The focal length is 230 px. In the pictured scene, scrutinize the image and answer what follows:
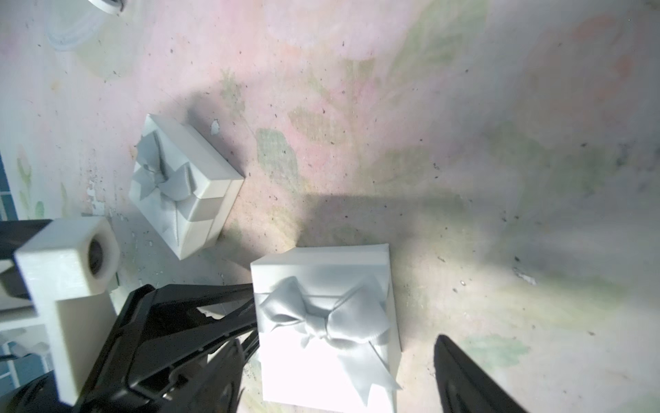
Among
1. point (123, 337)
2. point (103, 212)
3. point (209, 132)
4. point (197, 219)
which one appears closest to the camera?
point (123, 337)

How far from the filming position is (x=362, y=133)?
0.141 meters

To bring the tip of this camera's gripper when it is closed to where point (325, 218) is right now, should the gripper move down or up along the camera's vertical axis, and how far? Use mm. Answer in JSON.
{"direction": "up", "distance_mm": 48}

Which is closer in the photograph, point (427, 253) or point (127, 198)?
point (427, 253)

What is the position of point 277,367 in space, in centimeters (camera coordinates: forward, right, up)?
(12.6, -3.0, -7.8)

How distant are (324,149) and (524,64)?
10.7cm

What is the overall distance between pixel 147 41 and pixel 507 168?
0.966 ft

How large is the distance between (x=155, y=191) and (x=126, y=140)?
5.01 inches

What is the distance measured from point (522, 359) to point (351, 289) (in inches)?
3.97

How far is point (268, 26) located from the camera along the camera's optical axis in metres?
0.156

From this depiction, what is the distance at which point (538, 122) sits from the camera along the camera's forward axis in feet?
0.351

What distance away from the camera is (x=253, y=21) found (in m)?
0.160

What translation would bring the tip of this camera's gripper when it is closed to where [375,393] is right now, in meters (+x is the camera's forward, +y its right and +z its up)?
(0.016, 0.020, -0.030)

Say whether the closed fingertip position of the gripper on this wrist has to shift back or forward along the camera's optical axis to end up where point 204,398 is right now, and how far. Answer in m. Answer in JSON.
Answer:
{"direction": "back", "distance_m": 0.028}

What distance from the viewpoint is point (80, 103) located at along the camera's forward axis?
0.271 meters

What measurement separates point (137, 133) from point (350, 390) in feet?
0.940

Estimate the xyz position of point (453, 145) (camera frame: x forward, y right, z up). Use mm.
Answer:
(122, 63, 34)

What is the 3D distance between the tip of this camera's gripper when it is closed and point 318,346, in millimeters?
25

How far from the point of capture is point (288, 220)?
17.4 cm

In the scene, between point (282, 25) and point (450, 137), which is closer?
point (450, 137)

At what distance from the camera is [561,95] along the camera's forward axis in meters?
0.102

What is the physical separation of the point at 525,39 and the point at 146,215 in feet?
0.861

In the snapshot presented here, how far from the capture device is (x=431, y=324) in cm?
14.1

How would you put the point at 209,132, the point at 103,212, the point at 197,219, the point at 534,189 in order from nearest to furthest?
1. the point at 534,189
2. the point at 197,219
3. the point at 209,132
4. the point at 103,212

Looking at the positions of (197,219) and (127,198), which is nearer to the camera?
(197,219)

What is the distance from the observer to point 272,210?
0.179 metres

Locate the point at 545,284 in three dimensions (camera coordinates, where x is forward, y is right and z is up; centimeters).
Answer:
(11.5, 10.5, -3.2)
